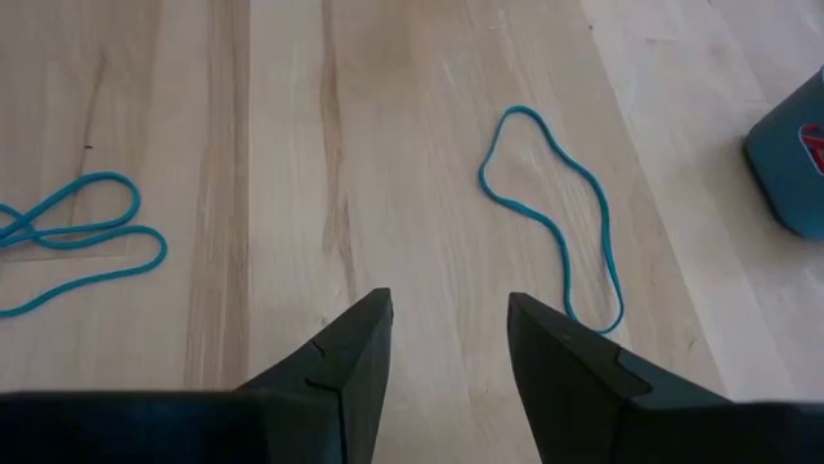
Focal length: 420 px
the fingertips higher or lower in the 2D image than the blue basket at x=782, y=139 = Lower
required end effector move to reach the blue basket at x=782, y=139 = Right by 22.0 cm; up by 2.1 cm; forward by 16.9 cm
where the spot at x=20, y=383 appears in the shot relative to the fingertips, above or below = Below
